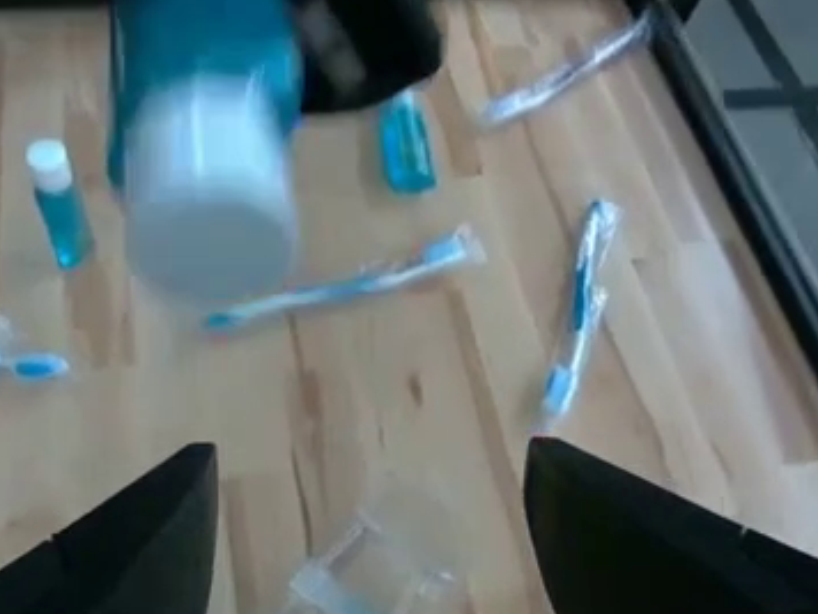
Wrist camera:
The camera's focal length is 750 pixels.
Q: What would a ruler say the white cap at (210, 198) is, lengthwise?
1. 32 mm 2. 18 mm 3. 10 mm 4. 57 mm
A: 1
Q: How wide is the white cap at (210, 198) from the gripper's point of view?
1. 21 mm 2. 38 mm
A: 1
